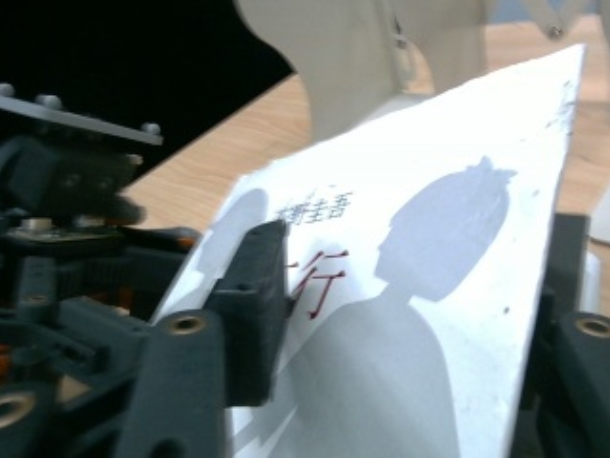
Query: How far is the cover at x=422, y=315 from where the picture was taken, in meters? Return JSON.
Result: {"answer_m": 0.084}
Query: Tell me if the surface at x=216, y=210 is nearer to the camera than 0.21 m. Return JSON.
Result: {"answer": false}
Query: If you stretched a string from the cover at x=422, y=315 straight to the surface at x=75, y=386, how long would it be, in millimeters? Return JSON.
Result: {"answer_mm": 80}
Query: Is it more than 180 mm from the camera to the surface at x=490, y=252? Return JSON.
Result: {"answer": false}
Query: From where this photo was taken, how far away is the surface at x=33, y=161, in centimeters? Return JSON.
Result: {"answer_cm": 17.5}
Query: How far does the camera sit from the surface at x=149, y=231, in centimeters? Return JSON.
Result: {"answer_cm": 22.1}
